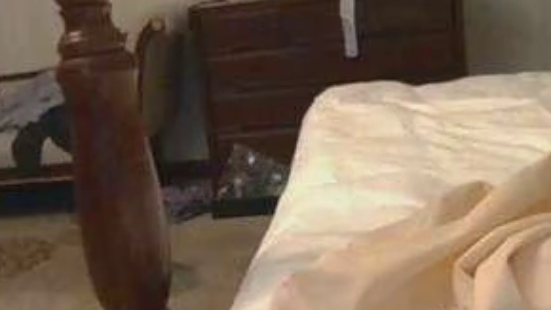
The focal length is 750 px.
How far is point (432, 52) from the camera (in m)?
3.220
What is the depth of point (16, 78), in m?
3.984
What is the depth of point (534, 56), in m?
3.647
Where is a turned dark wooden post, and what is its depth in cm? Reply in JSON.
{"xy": [118, 204], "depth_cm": 81.1}
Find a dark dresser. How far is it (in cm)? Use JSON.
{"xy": [270, 48], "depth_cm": 332.5}
